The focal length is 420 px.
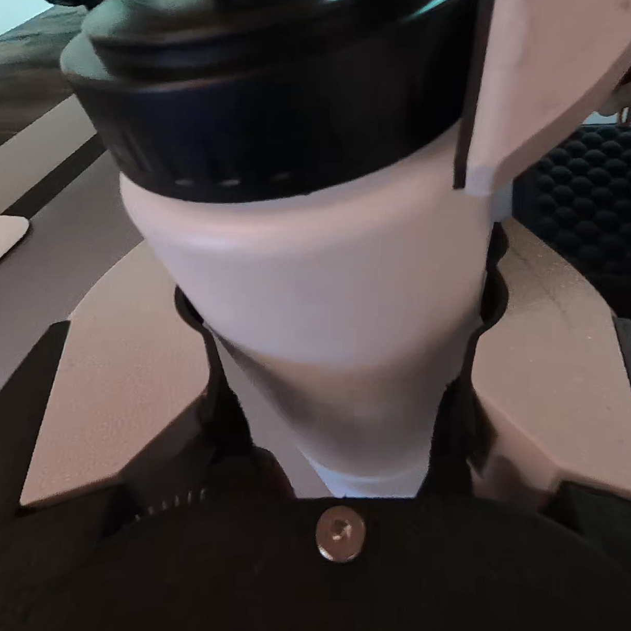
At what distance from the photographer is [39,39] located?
358.5 centimetres

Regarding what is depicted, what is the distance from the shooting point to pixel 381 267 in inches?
2.53

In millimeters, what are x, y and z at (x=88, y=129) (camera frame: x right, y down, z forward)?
(-295, -250, 534)

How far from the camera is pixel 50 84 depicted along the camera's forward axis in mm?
2767

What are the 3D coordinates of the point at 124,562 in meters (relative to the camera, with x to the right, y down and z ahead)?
(-0.021, 0.027, 0.054)

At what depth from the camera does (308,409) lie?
10.6 centimetres

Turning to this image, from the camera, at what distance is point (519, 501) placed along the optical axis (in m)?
0.07

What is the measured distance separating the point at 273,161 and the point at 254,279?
0.067ft

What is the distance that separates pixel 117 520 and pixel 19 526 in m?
0.01

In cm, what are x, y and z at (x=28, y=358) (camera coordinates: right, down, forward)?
(-5.3, 0.6, 8.4)

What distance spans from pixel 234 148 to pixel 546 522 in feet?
0.19

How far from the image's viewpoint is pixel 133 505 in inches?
2.68

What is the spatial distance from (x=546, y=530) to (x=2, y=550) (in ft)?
0.22

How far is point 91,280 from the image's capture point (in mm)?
353

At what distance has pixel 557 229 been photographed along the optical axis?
242mm

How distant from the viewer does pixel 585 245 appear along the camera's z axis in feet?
0.76
